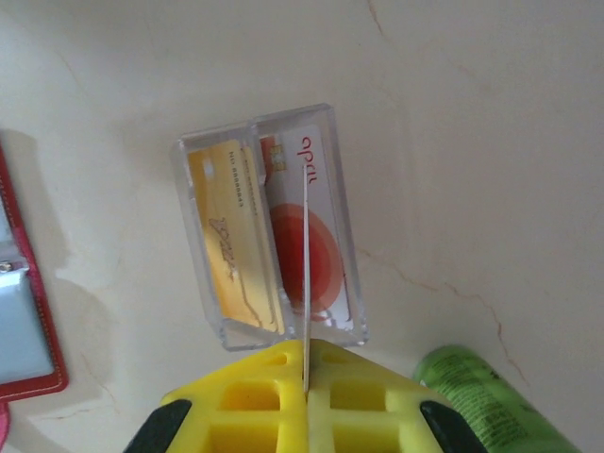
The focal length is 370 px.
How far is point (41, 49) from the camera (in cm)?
19.4
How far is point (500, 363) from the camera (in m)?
0.233
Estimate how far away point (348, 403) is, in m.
0.072
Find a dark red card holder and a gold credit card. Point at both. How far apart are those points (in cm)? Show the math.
Dark red card holder: pixel (53, 382), depth ≈ 21.9 cm
Gold credit card: pixel (223, 167), depth ≈ 16.9 cm
Difference across the image ≈ 16.4 cm
Depth difference = 21.9 − 16.9 = 5.0 cm
Straight-line distance = √(difference across the image² + depth difference²) = √(16.4² + 5.0²) = 17.1 cm
